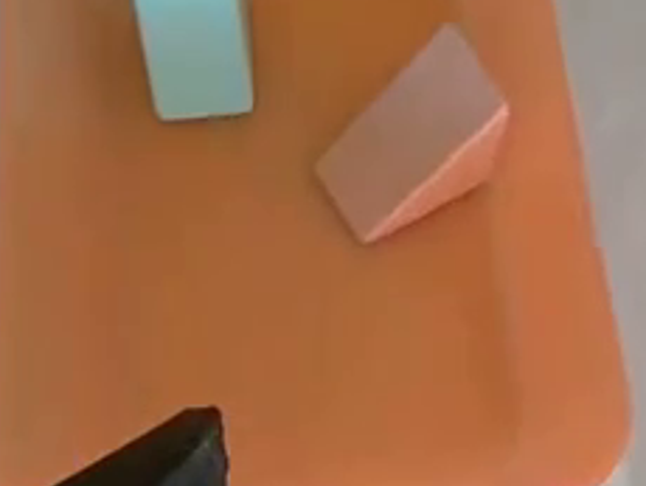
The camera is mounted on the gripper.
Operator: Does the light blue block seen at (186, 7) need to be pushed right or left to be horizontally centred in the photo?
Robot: right
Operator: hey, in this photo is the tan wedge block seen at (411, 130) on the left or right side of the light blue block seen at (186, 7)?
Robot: right
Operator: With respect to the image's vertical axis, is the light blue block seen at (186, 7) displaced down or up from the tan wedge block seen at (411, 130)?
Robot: up
